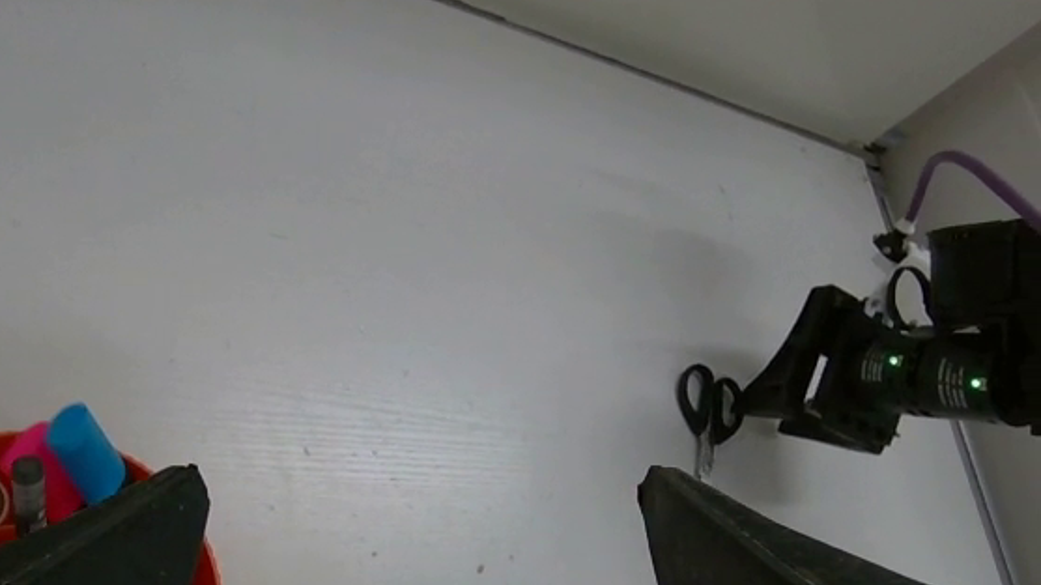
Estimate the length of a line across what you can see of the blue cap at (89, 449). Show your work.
Actual size ≈ 1.8 cm
Edges: (64, 467), (106, 439)
Apparent size = √((106 − 64)² + (467 − 439)²) = 50 px
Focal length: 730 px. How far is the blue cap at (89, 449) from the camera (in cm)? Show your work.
Depth = focal length × actual size / apparent size = 730 × 1.8 / 50 = 26.3 cm
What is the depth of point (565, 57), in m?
0.68
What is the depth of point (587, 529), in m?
0.50
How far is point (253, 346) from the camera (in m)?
0.44
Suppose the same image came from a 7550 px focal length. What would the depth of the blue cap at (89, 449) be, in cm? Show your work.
Depth = focal length × actual size / apparent size = 7550 × 1.8 / 50 = 271.8 cm
